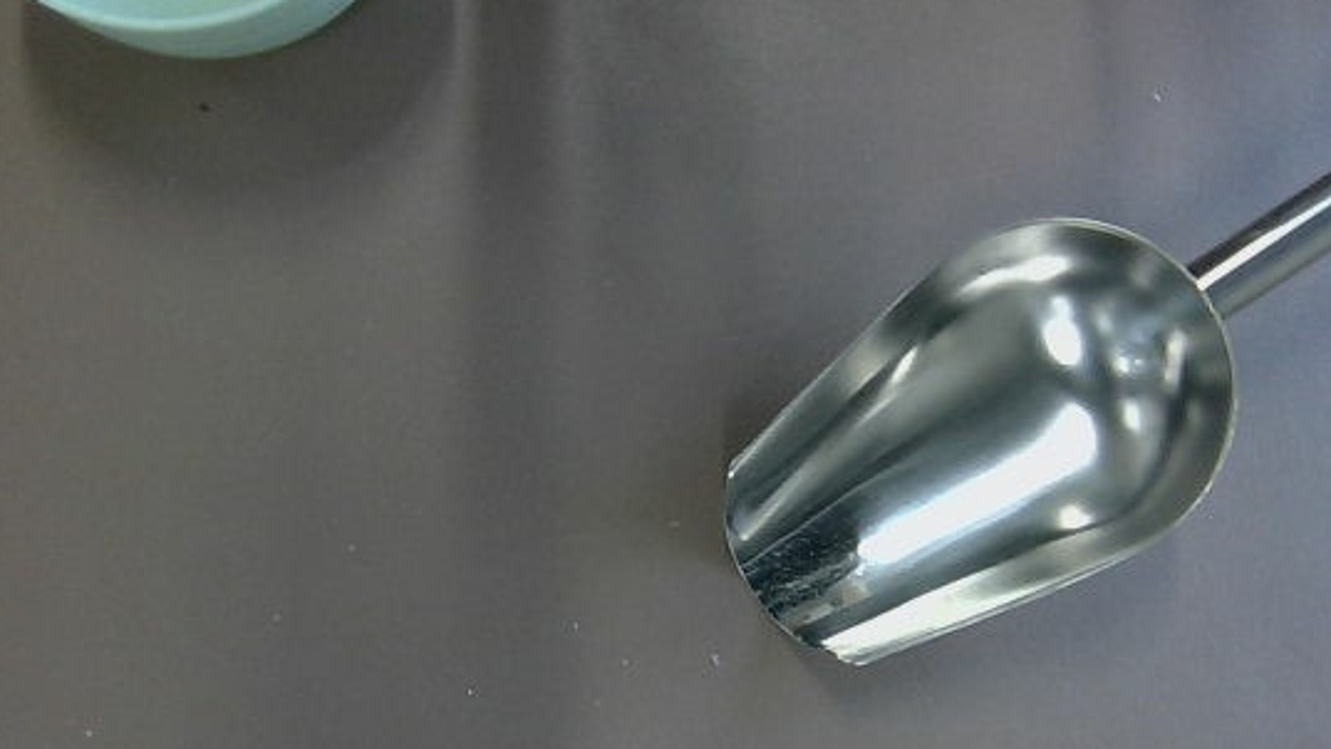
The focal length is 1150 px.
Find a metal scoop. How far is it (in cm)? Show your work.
Location: (1027, 420)
Opposite edges: (1058, 221), (1197, 499)
Size in pixels = √((1197 - 1058)² + (499 - 221)²) = 311 px
Physical size ≈ 8.5 cm
Depth = focal length × physical size / size in pixels = 1150 × 8.5 / 311 = 31.4 cm
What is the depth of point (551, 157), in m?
0.36
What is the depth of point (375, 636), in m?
0.35
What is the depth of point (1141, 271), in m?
0.32
